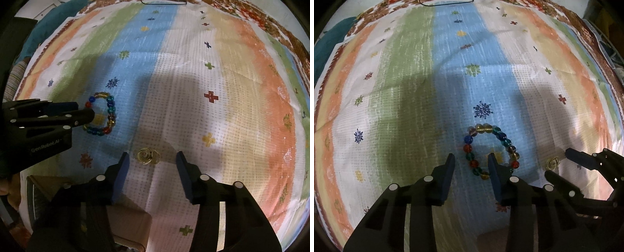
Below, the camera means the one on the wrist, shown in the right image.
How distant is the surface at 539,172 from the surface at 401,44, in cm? 31.5 cm
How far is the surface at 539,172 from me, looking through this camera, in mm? 126 mm
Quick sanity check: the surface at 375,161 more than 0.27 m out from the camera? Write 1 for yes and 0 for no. 0
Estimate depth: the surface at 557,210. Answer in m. 0.044 m
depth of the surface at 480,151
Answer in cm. 12.9 cm
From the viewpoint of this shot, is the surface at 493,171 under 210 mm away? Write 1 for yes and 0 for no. 1
